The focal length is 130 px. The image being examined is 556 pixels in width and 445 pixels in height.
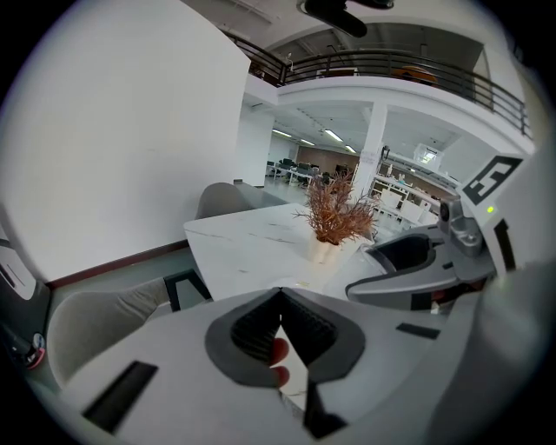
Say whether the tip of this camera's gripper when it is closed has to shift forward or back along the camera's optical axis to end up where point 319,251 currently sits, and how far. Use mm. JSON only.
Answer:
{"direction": "forward", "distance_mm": 264}

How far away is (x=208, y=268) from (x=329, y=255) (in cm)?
34.0

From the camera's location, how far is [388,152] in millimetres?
1578

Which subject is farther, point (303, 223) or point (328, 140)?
point (328, 140)

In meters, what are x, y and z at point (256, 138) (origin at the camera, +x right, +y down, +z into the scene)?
(-0.709, -2.731, 3.759)

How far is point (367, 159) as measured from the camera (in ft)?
5.709

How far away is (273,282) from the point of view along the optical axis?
305 millimetres

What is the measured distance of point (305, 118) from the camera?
3393mm

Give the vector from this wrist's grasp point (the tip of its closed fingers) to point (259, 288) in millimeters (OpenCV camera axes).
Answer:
(-53, 98, 174)

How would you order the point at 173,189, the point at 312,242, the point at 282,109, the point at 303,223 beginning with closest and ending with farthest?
the point at 312,242, the point at 303,223, the point at 173,189, the point at 282,109

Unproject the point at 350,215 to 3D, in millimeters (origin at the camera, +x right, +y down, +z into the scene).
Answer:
(176, -19, 299)

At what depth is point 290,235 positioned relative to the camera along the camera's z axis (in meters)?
0.523

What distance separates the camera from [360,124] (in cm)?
275.7

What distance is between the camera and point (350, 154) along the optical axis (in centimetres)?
408.0

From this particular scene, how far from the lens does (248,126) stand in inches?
133.51

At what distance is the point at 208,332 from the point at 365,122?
428.2 centimetres

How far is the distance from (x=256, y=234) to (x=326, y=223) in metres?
0.260

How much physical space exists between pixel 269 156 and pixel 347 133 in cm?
286.0

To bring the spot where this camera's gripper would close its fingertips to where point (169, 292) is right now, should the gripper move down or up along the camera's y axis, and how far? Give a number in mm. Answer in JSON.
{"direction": "down", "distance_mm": 199}

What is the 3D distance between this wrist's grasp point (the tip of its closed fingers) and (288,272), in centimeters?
25.0

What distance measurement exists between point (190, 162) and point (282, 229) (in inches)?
43.31

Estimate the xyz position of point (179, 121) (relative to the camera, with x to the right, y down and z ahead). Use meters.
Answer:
(-0.815, -0.842, 0.760)

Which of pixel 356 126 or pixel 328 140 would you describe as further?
pixel 328 140

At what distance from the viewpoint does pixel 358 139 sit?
380.5 centimetres

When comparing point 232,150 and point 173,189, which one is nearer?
point 173,189

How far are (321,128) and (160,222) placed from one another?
5052mm

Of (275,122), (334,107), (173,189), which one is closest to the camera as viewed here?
(173,189)
